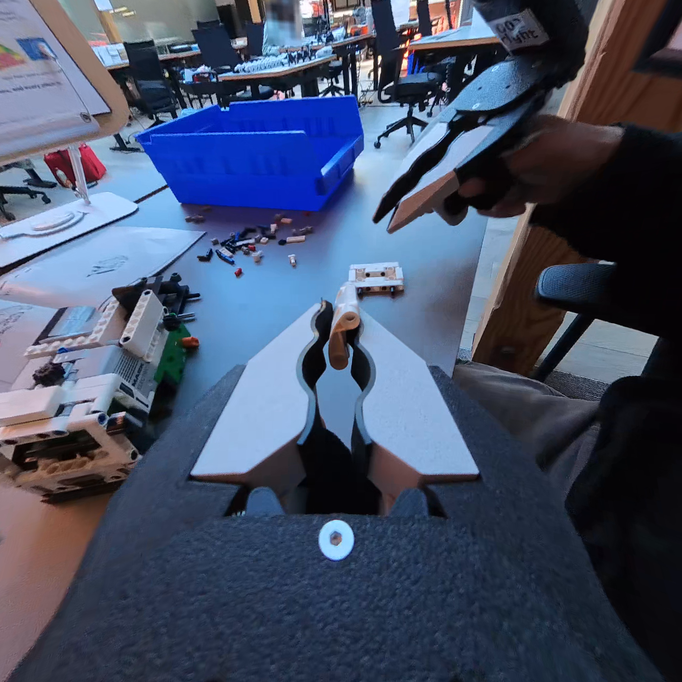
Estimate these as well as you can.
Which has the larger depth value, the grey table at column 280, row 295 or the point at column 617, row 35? The point at column 617, row 35
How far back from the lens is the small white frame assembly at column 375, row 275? Around 30.3 cm
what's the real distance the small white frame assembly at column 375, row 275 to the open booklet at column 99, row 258 Around 36.9 cm
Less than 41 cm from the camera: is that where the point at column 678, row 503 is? Yes
